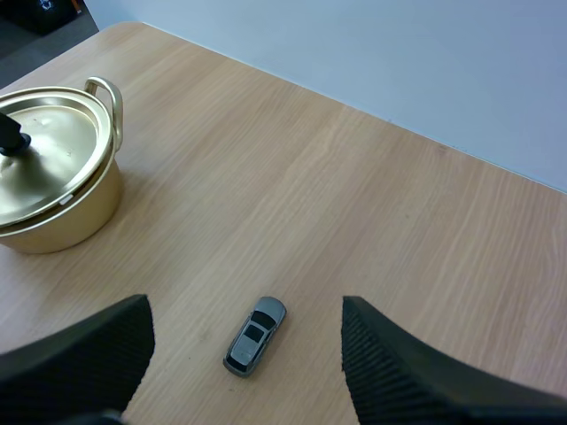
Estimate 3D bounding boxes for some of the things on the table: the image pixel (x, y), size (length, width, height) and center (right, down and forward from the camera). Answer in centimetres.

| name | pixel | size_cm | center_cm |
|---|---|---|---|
| gray toy car | [245, 351] | [6.6, 2.5, 2.2] | [-2.2, 10.2, 28.1] |

